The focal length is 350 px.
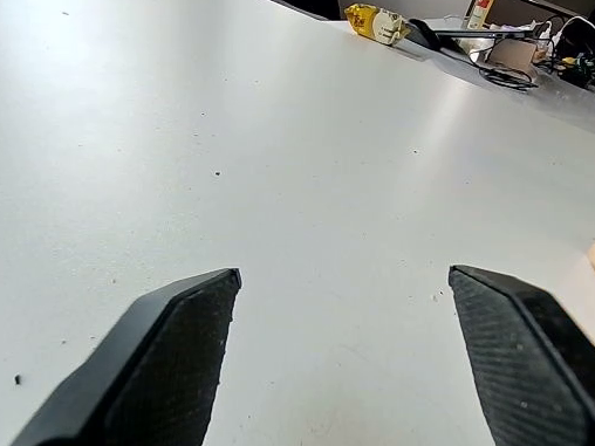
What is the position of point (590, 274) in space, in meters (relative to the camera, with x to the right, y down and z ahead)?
(0.170, 0.029, 0.189)

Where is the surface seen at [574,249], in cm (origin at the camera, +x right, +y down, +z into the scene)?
(17.3, 1.6, 20.6)

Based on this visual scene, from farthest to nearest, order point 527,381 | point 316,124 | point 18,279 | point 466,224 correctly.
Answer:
point 316,124 > point 466,224 > point 18,279 > point 527,381

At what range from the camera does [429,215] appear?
0.202 metres

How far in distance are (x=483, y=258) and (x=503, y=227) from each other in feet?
0.146

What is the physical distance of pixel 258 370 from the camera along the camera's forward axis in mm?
109

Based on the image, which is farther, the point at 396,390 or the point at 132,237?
the point at 132,237

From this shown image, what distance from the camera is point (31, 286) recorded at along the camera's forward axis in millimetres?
120

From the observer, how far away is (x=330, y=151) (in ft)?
0.784

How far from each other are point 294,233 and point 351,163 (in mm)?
89

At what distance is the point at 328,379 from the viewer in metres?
0.110

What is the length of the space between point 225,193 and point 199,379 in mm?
114

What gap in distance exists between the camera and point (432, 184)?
0.770 feet

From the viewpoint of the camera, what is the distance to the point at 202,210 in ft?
0.540

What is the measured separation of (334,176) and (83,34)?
0.225 m

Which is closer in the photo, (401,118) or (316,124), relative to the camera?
(316,124)

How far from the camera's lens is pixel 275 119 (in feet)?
0.845

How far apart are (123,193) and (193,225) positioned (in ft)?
0.111

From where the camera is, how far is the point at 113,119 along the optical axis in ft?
0.682

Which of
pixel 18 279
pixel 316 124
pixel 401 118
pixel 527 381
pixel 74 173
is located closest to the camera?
pixel 527 381

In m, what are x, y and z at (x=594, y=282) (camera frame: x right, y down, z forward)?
(0.167, 0.033, 0.182)

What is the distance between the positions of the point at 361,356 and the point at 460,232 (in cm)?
11.2

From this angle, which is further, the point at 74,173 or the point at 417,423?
the point at 74,173
